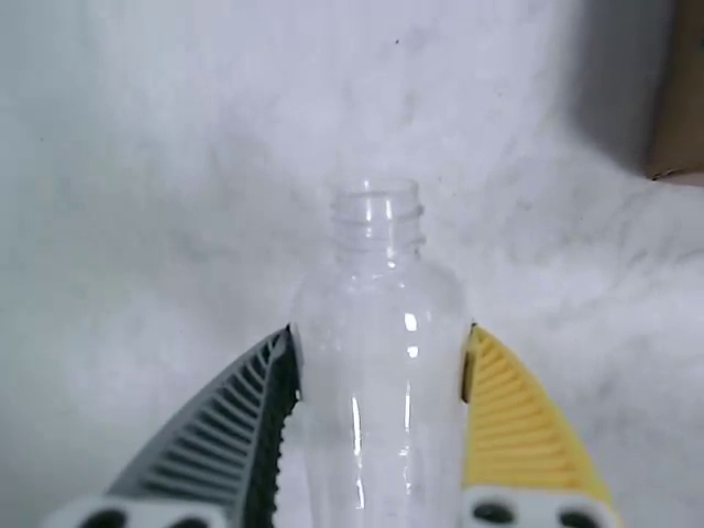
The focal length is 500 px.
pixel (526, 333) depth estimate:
7.3 inches
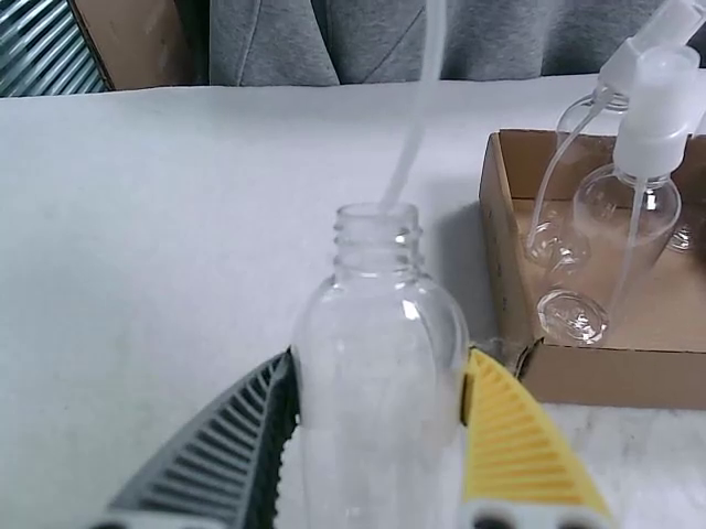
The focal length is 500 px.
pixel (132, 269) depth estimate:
11.8 inches
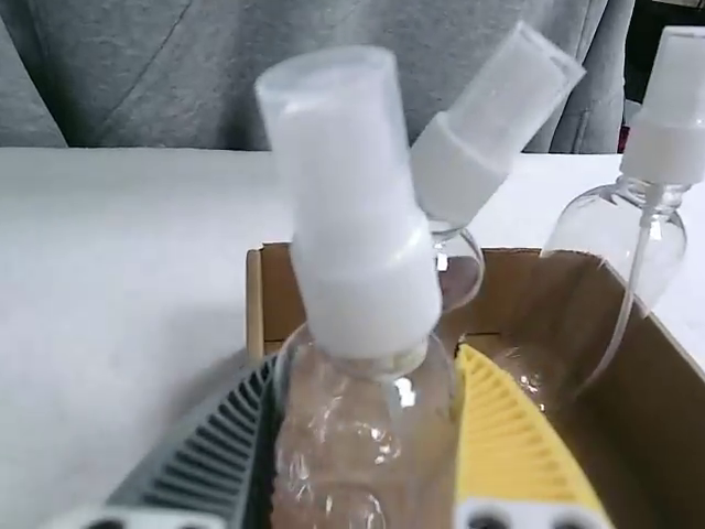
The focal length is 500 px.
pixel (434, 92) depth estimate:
14.2 inches
